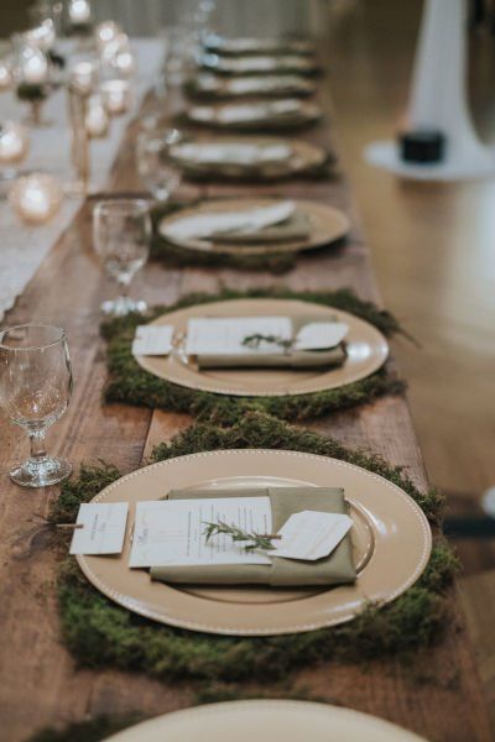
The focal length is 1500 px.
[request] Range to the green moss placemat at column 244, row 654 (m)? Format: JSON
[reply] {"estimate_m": 1.31}
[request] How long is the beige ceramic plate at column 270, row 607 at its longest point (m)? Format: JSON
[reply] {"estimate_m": 0.34}
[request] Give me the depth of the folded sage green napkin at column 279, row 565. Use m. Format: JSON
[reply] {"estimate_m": 1.40}
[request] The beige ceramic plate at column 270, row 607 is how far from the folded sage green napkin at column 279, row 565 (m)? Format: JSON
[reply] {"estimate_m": 0.05}
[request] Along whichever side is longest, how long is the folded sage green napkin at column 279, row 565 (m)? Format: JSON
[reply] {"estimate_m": 0.18}
